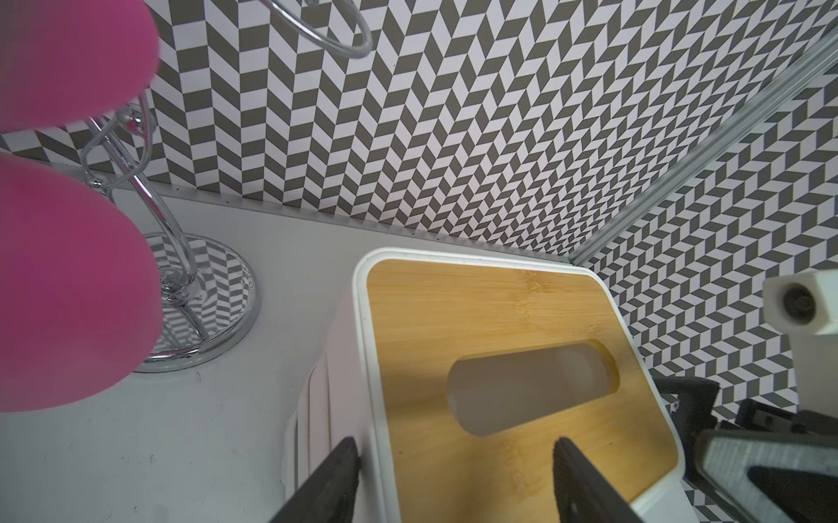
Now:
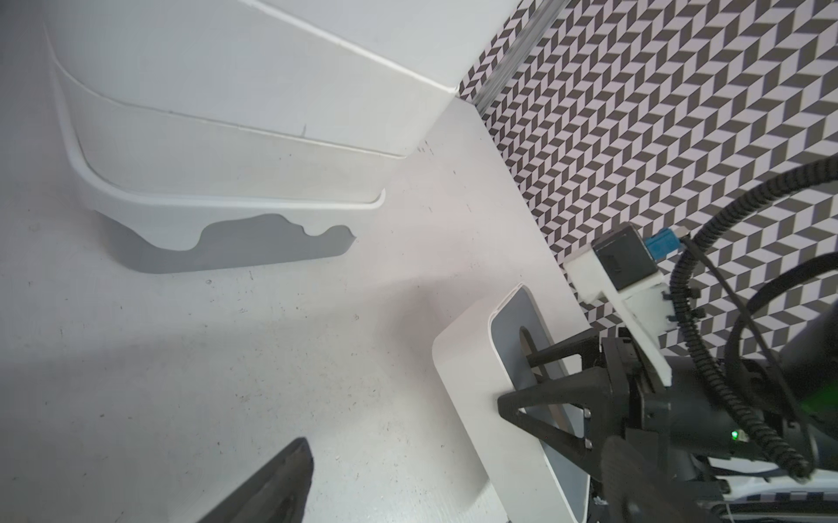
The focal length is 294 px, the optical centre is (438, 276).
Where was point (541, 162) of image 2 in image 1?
[652, 332]
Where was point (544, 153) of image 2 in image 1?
[657, 323]
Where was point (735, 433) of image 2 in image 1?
moved
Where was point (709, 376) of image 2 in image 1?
moved
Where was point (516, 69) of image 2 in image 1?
[621, 233]
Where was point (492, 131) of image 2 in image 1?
hidden
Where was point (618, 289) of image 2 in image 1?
moved
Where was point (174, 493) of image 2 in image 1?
out of view
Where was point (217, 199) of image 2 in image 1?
out of view
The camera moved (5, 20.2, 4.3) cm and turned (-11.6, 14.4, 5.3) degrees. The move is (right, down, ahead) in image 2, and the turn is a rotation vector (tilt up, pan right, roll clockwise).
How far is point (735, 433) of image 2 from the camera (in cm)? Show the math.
In image 1: it moved, so can't triangulate
Depth ≈ 16.5 cm
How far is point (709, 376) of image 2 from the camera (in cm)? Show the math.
In image 1: it moved, so can't triangulate
Depth ≈ 17.5 cm
